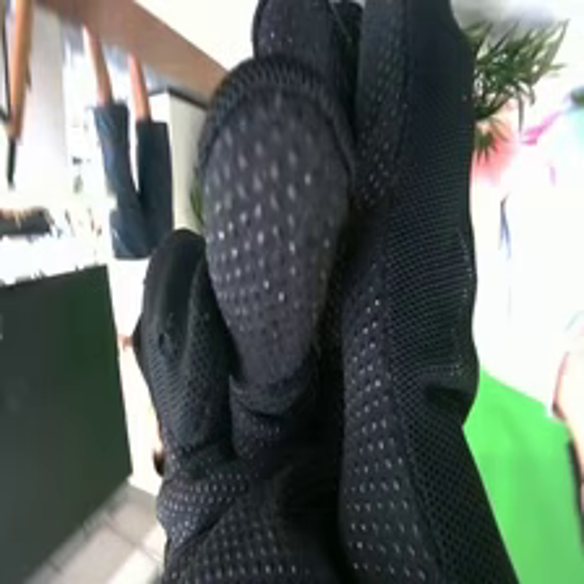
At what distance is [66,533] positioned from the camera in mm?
616
